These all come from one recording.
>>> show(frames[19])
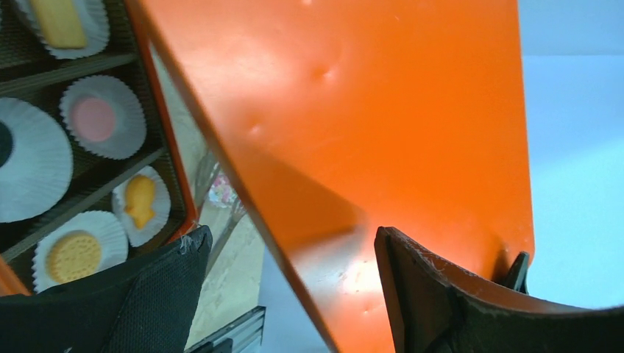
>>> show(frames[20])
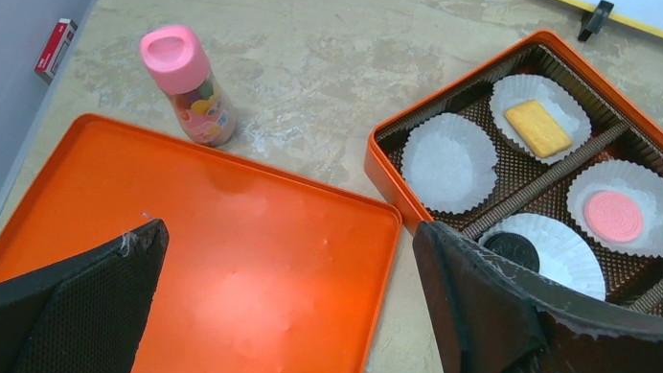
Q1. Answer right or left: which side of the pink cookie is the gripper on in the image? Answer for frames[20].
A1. left

